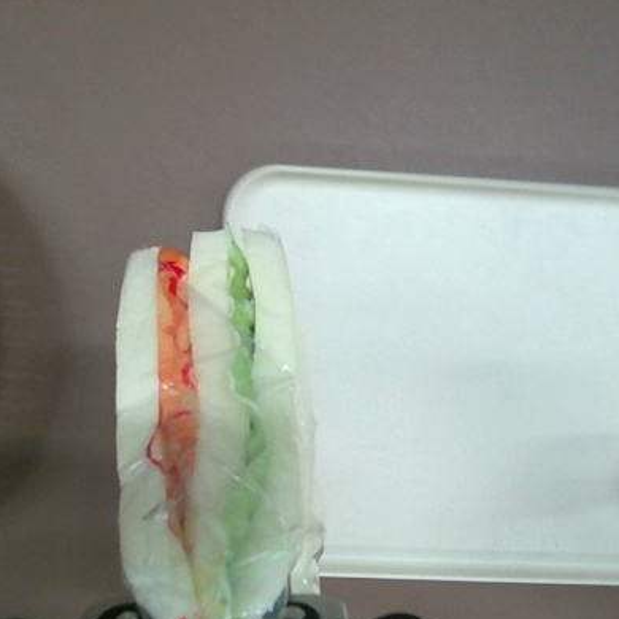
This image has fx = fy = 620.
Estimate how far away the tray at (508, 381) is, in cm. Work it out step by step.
Actual span ≈ 26.8 cm
Opposite edges: (485, 581), (512, 184)
Span in pixels = √((512 - 485)² + (581 - 184)²) = 398 px
Depth = focal length × actual span / span in pixels = 620 × 26.8 / 398 = 41.7 cm
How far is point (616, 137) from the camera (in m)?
0.406
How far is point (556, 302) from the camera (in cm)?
41.1
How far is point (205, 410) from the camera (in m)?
0.126
